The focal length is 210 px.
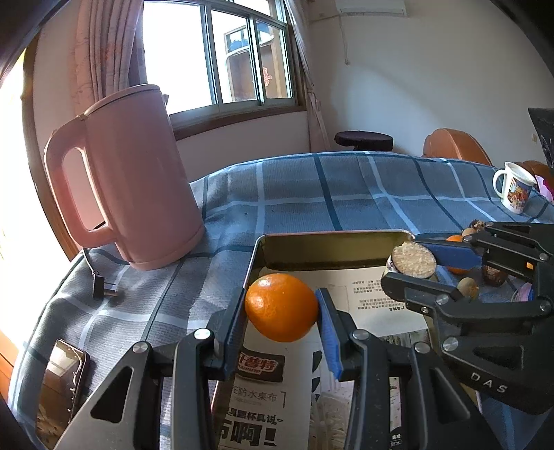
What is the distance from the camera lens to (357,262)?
21.0 cm

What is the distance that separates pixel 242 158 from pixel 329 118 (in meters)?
1.517

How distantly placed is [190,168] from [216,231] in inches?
37.12

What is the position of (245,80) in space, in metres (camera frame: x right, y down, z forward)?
(-0.273, -1.285, 1.369)

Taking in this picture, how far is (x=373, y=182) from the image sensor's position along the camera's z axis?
0.335 meters

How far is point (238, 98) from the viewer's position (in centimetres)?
137.5

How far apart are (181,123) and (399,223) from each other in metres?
1.197

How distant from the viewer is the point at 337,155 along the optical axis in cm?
36.3

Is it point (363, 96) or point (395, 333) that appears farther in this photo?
point (363, 96)

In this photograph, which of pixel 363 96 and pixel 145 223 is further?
pixel 363 96

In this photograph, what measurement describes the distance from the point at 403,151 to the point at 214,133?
210.4cm

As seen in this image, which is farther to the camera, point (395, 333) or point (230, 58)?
point (230, 58)

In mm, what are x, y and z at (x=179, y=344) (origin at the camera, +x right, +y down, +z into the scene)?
(-38, 40, 68)

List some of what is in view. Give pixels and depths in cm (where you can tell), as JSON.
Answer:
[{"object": "window", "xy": [221, 55]}, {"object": "tabletop", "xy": [346, 194], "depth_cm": 32.3}, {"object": "orange", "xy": [281, 306], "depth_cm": 9.6}, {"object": "tray", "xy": [329, 248], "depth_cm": 20.2}]

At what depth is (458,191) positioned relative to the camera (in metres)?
0.316

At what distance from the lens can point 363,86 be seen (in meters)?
1.835

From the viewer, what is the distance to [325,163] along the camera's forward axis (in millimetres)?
356

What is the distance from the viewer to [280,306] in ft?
0.316
